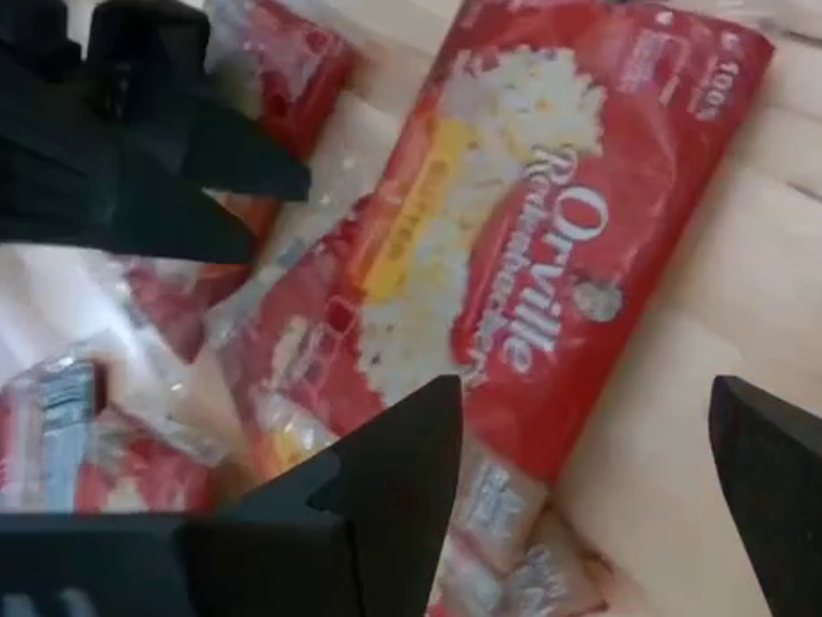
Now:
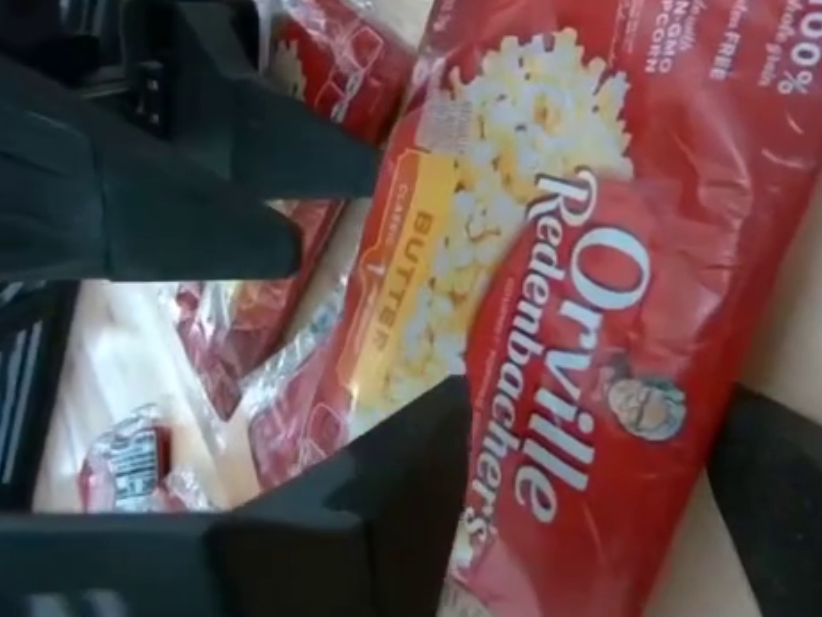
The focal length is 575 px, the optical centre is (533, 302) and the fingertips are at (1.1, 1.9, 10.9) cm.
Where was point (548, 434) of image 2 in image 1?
[527, 316]
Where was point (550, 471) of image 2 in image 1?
[528, 340]
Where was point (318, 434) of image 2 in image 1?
[331, 319]
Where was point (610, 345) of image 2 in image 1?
[576, 262]
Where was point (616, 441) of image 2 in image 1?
[575, 321]
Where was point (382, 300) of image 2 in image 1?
[398, 223]
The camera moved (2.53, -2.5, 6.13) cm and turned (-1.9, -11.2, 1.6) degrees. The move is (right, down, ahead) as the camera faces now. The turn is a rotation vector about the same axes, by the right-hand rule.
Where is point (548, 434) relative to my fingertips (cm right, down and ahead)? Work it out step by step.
Same point in image 1: (527, 316)
Lens distortion: small
Corrected for the turn = (527, 316) rotated by (1.9, 11.2, -1.6) degrees = (641, 296)
Shift in y = 296 - 434 = -138 px
Pixels from centre = 296 - 302 = -6 px
Depth = (focal length * move down - pixels from centre * move ahead) / shift = (575 * (-2.5) - (-6) * 6.13) / (-138) = (-1437.5 - (-36.78)) / (-138) = -1400.72 / (-138) = 10.2 cm
Right of the camera = (x - centre x) * depth / focal length = (548 - 533) * 10.2 / 575 = 0.3 cm
Down from the camera = (y - centre y) * depth / focal length = (434 - 302) * 10.2 / 575 = 2.3 cm
Offset = (right, down, depth) - fingertips = (0.3, 2.3, 10.2) - (1.1, 1.9, 10.9) = (-0.8, 0.4, -0.7) cm
Between the fingers? yes
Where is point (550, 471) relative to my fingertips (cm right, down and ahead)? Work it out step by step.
Same point in image 1: (528, 340)
Lens distortion: small
Corrected for the turn = (528, 340) rotated by (1.9, 11.2, -1.6) degrees = (642, 320)
Shift in y = 320 - 471 = -151 px
Pixels from centre = 320 - 302 = 18 px
Depth = (focal length * move down - pixels from centre * move ahead) / shift = (575 * (-2.5) - 18 * 6.13) / (-151) = (-1437.5 - 110.34) / (-151) = -1547.84 / (-151) = 10.3 cm
Right of the camera = (x - centre x) * depth / focal length = (550 - 533) * 10.3 / 575 = 0.3 cm
Down from the camera = (y - centre y) * depth / focal length = (471 - 302) * 10.3 / 575 = 3.0 cm
Offset = (right, down, depth) - fingertips = (0.3, 3.0, 10.3) - (1.1, 1.9, 10.9) = (-0.8, 1.1, -0.6) cm
Between the fingers? yes
